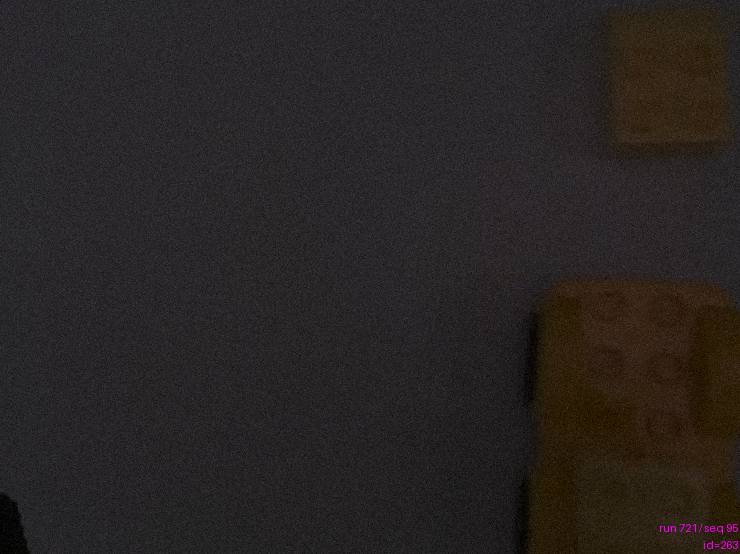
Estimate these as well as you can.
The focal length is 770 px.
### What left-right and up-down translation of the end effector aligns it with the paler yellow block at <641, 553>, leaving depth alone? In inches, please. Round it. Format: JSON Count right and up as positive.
{"right_in": 2, "up_in": -3}

